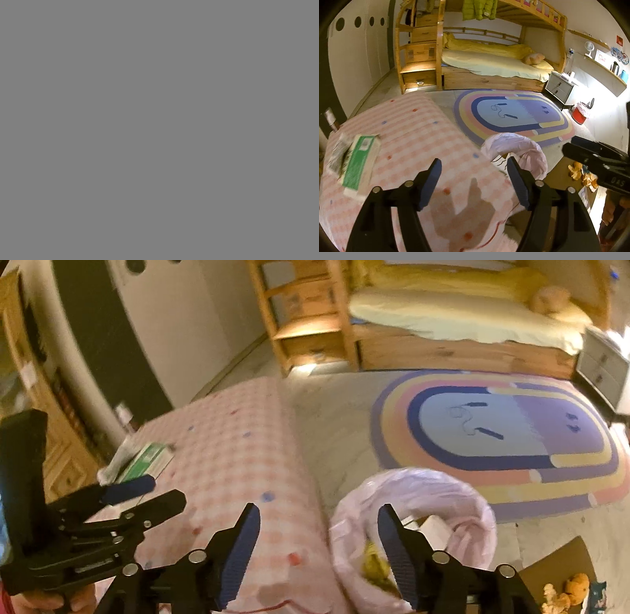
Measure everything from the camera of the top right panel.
depth of the spot at [475, 196]:
18 cm
distance between the pink checked tablecloth at [420, 136] and the pink trash bag at [525, 149]:
45 cm
straight-line distance the spot at [421, 50] to the spot at [444, 77]:
55 cm
estimated depth of the pink checked tablecloth at [420, 136]:
25 cm
camera range to the pink trash bag at [525, 149]:
51 cm
